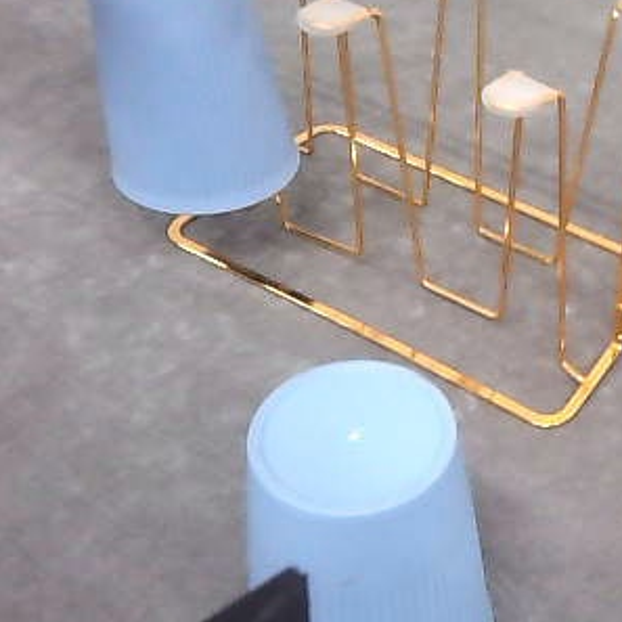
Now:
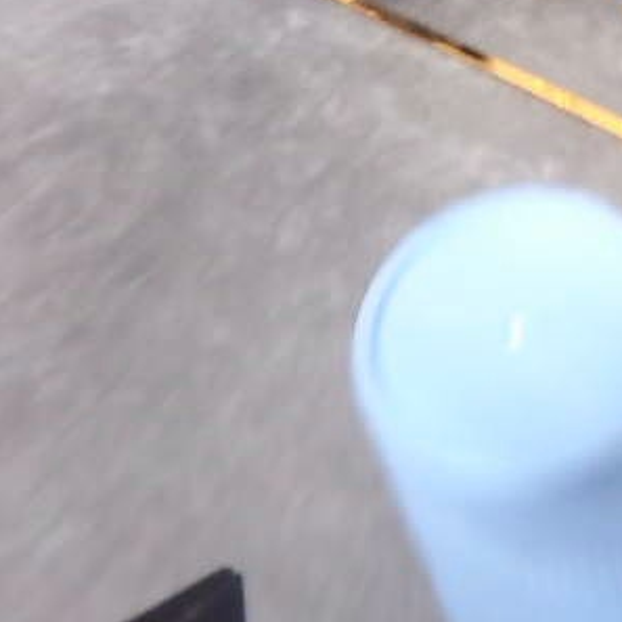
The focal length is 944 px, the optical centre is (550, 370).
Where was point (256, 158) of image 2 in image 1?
[116, 358]
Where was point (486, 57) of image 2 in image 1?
[310, 300]
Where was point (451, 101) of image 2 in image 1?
[281, 328]
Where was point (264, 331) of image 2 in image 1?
[116, 486]
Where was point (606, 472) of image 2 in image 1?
[410, 516]
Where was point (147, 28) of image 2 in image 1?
[23, 257]
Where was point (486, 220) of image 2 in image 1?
[339, 371]
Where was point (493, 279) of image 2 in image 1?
[343, 403]
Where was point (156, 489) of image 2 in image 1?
[10, 606]
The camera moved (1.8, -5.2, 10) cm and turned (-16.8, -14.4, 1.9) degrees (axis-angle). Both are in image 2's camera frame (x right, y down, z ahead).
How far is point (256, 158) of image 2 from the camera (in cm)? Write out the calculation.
Match in image 1: (116, 358)
Lens distortion: small
Without the rotation = (116, 358) rotated by (16.8, 14.4, -1.9) degrees = (363, 93)
Disparity in x = 363 − 256 = 107 px
Pixels from centre = 363 − 550 = -187 px
Depth = (focal length × move right − pixels from centre × move ahead) ÷ disparity = (944 × 1.8 − (-187) × 10) ÷ 107 = (1699.2 − (-1870)) ÷ 107 = 3569.2 ÷ 107 = 33.4 cm
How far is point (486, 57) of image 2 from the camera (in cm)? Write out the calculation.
Match in image 1: (310, 300)
Lens distortion: small
Without the rotation = (310, 300) rotated by (16.8, 14.4, -1.9) degrees = (539, 17)
Disparity in x = 539 − 486 = 53 px
Pixels from centre = 539 − 550 = -11 px
Depth = (focal length × move right − pixels from centre × move ahead) ÷ disparity = (944 × 1.8 − (-11) × 10) ÷ 53 = (1699.2 − (-110)) ÷ 53 = 1809.2 ÷ 53 = 34.1 cm
